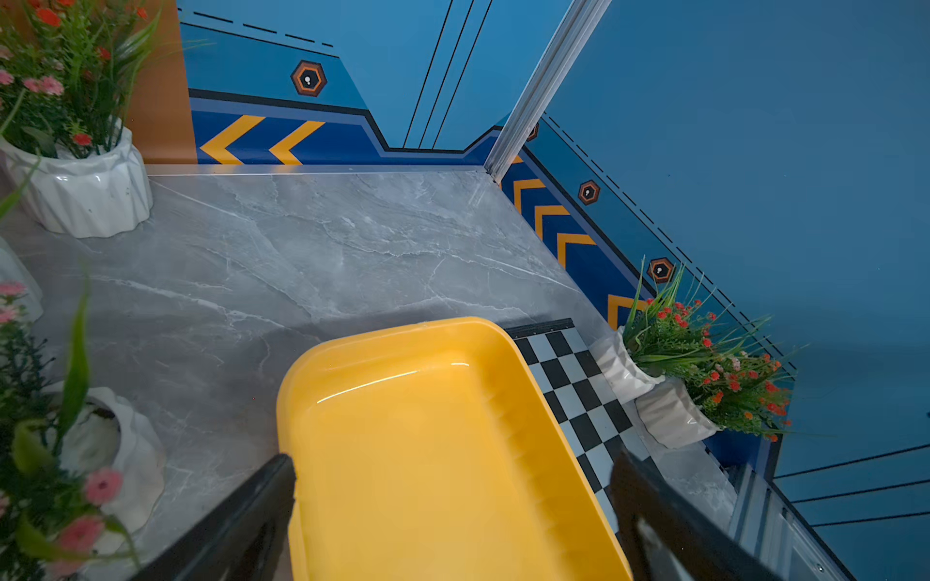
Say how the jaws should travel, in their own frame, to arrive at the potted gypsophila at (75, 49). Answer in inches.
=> left by 10.7 inches, then up by 4.9 inches, then forward by 8.5 inches
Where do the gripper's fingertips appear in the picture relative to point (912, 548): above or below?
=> above
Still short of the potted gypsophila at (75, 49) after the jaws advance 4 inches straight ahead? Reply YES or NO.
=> YES
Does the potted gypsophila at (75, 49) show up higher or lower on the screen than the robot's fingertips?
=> higher
